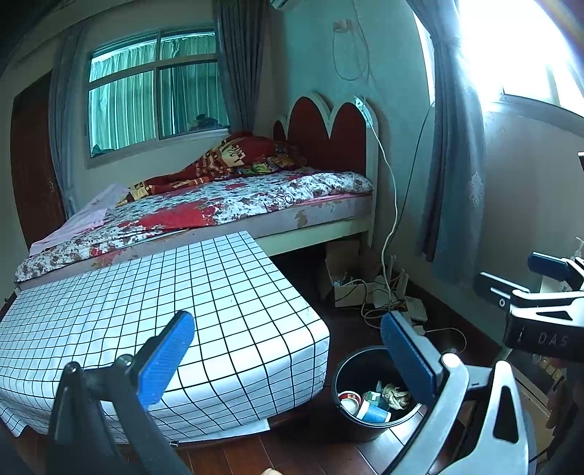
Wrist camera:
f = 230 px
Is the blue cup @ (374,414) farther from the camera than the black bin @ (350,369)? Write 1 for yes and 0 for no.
0
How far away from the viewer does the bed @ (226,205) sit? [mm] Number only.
838
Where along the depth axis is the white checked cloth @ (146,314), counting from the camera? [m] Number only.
0.411
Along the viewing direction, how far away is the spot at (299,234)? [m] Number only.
0.985
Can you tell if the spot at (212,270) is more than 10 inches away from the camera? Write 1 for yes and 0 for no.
1
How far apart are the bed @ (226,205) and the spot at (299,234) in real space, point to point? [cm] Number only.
34.2
